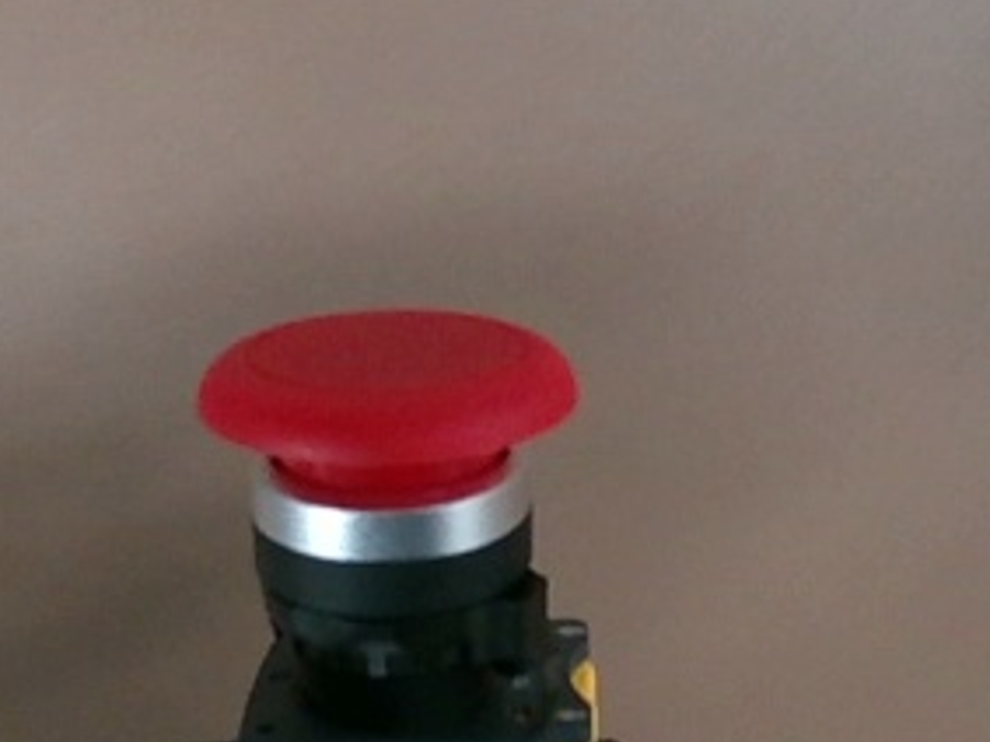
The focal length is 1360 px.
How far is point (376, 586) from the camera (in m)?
0.139
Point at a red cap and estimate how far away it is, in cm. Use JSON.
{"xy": [376, 404], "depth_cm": 13.7}
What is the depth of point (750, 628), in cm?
37.9
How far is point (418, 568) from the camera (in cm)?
13.9
